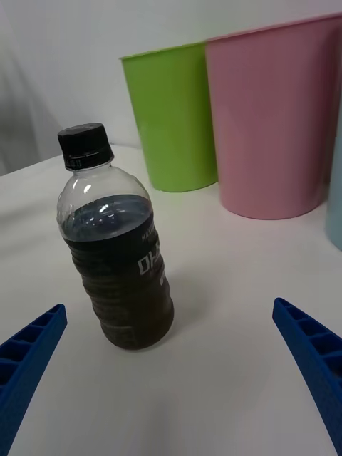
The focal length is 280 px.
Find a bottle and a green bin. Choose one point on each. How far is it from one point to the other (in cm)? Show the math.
Bottle: at (118, 246), depth: about 18.4 cm
Green bin: at (174, 117), depth: about 44.4 cm
Difference across the image: about 19.4 cm
Depth difference = 44.4 - 18.4 = 26.0 cm
Distance = sqrt(difference across the image^2 + depth difference^2) = sqrt(19.4^2 + 26.0^2) = 32.4 cm
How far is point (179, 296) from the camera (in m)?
0.295
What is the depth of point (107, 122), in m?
0.856
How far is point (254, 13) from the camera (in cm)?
41.3
